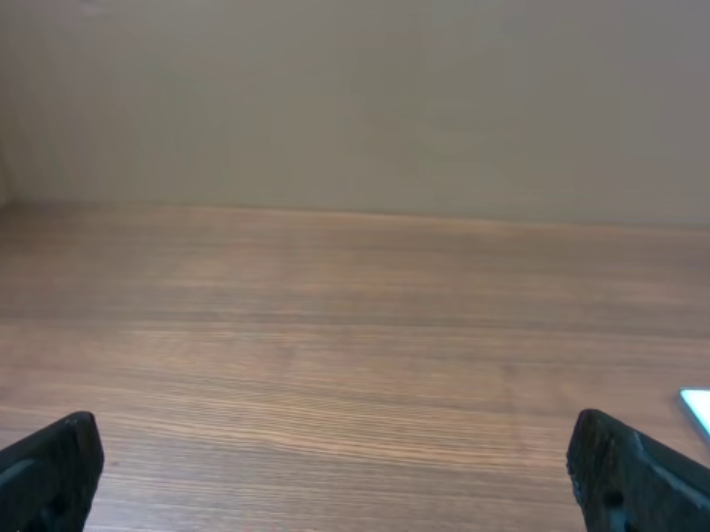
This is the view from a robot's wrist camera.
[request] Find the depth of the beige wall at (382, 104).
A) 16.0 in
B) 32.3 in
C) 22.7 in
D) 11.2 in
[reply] C
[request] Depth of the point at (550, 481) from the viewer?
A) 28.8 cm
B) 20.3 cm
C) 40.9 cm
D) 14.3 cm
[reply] A
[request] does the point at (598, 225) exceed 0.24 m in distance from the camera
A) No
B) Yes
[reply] B
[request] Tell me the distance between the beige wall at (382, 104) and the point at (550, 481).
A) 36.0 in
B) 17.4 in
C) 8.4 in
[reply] B
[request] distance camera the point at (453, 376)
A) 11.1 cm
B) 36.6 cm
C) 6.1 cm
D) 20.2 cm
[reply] B
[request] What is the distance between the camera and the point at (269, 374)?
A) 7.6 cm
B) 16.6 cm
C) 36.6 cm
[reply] C
